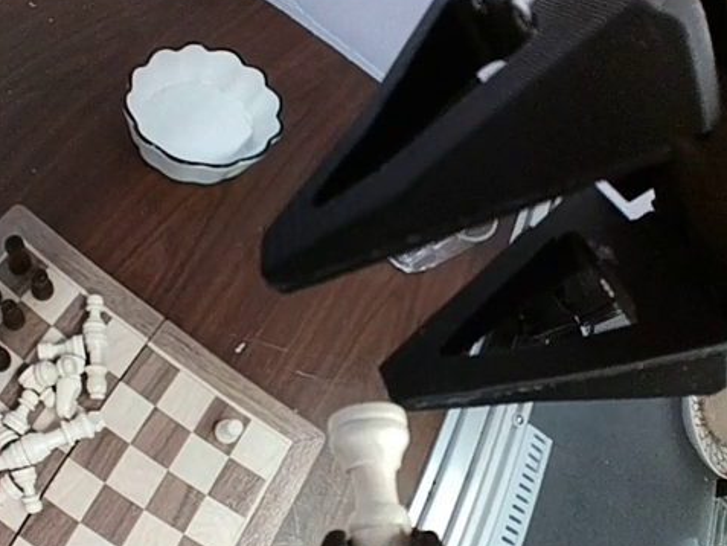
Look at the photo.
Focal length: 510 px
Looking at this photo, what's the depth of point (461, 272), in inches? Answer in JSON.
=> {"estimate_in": 20.5}
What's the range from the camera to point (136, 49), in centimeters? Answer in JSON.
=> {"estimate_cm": 44.3}
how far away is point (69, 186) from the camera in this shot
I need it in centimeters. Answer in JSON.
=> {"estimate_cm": 36.1}
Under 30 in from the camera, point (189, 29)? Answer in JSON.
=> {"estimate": true}
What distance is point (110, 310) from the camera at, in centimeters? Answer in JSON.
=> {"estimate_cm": 31.9}
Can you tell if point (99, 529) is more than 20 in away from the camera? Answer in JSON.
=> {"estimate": false}
